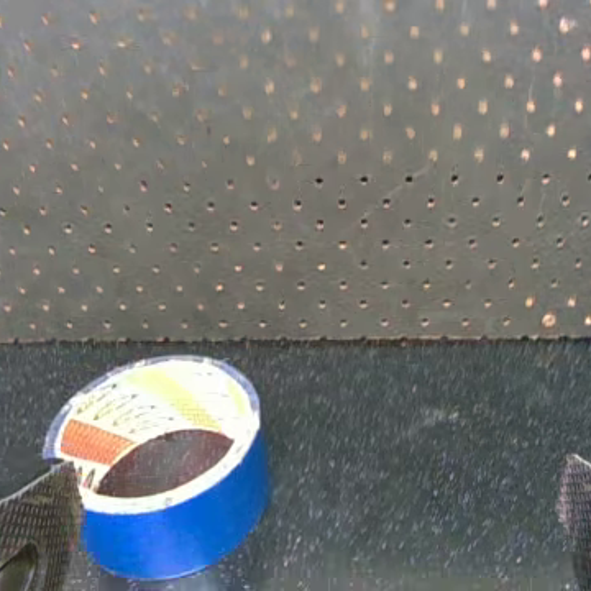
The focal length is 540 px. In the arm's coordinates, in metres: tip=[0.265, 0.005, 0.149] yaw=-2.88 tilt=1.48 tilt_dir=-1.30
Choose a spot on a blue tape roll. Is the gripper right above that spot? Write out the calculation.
Blue tape roll: pixel (163, 463)
Spot straight below the gripper: below the picture
Offset right in the picture ≈ -0.088 m
Offset up in the picture ≈ 0.116 m
Picture right, in the arm's axes = (cos(yaw), sin(yaw)) = (cos(-2.88), sin(-2.88)) = (-0.966, -0.259)
Picture up, in the arm's axes = (-sin(yaw), cos(yaw)) = (0.259, -0.966)
Move = offset right × picture right + offset up × picture up = -0.088 × (-0.966, -0.259) + 0.116 × (0.259, -0.966) = (0.115, -0.089) m
Goal = tip + move = (0.265, 0.005) + (0.115, -0.089) = (0.380, -0.084) m
Distance to move = √(0.115² + (-0.089)²) = 0.145 m
Lined up (within 0.02 m)? 0.145 ≥ 0.02, so no
